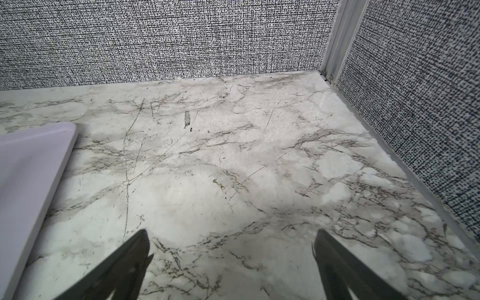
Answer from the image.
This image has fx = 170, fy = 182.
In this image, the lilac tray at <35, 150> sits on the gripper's left.
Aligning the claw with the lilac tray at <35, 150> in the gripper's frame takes 29.4 centimetres left and 3.5 centimetres down.
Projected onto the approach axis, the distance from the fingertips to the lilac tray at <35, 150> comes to 16.3 centimetres.
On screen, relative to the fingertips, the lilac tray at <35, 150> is higher.
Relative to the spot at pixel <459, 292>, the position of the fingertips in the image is higher.
